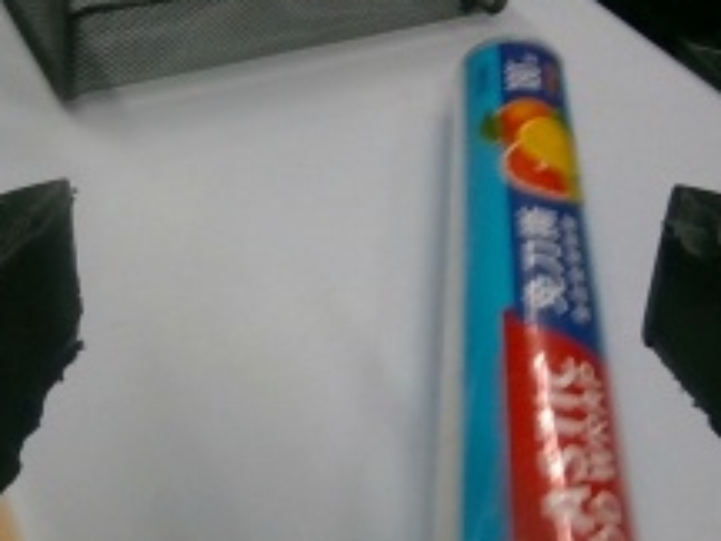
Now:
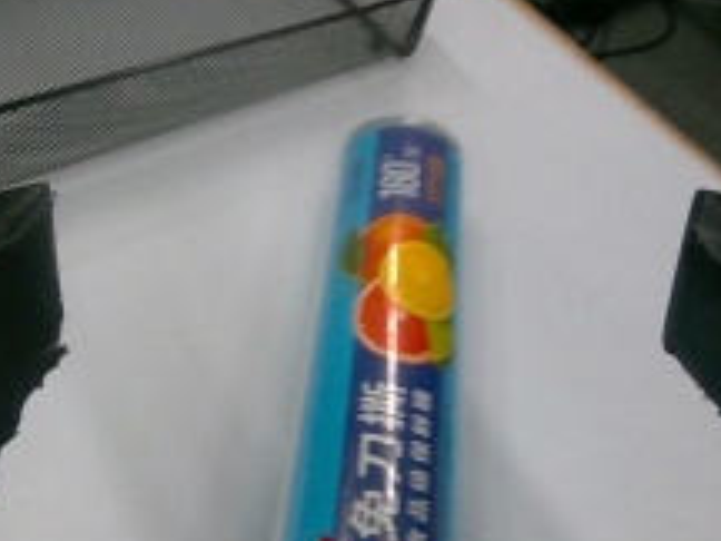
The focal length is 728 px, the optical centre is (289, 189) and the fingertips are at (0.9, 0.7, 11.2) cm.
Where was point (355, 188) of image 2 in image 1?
[483, 84]
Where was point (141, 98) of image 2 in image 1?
[271, 11]
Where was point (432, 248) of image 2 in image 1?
[559, 125]
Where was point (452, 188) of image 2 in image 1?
[565, 94]
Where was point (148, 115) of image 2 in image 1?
[277, 29]
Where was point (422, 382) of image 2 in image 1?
[568, 211]
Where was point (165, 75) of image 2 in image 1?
out of view
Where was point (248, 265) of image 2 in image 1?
[379, 157]
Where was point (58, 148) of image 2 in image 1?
[204, 47]
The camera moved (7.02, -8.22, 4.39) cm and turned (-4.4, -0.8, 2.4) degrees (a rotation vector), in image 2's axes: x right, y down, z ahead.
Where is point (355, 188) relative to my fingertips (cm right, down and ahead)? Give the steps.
In image 1: (483, 84)
Lens distortion: small
With the camera's turn undone = (483, 84) rotated by (4.4, 0.8, -2.4) degrees = (491, 17)
Disparity in y = 17 - 188 = -171 px
Pixels from centre = 17 - 189 = -172 px
Depth = (focal length · move down - pixels from centre · move ahead) / disparity = (728 · (-8.22) - (-172) · 4.39) / (-171) = (-5984.16 - (-755.08)) / (-171) = -5229.08 / (-171) = 30.6 cm
Right of the camera = (x - centre x) · depth / focal length = (355 - 289) · 30.6 / 728 = 2.8 cm
Down from the camera = (y - centre y) · depth / focal length = (188 - 189) · 30.6 / 728 = 0.0 cm
From the fingertips = (right, down, depth) - fingertips = (2.8, 0.0, 30.6) - (0.9, 0.7, 11.2) = (1.9, -0.7, 19.4) cm
Between the fingers? no
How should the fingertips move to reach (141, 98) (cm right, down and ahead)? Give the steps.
In image 1: (271, 11)
Lens distortion: small
With the camera's turn undone = (271, 11) rotated by (4.4, 0.8, -2.4) degrees = (272, -49)
Disparity in y = -49 - 98 = -147 px
Pixels from centre = -49 - 189 = -238 px
Depth = (focal length · move down - pixels from centre · move ahead) / disparity = (728 · (-8.22) - (-238) · 4.39) / (-147) = (-5984.16 - (-1044.82)) / (-147) = -4939.34 / (-147) = 33.6 cm
Right of the camera = (x - centre x) · depth / focal length = (141 - 289) · 33.6 / 728 = -6.8 cm
Down from the camera = (y - centre y) · depth / focal length = (98 - 189) · 33.6 / 728 = -4.2 cm
From the fingertips = (right, down, depth) - fingertips = (-6.8, -4.2, 33.6) - (0.9, 0.7, 11.2) = (-7.7, -4.9, 22.4) cm
Between the fingers? no
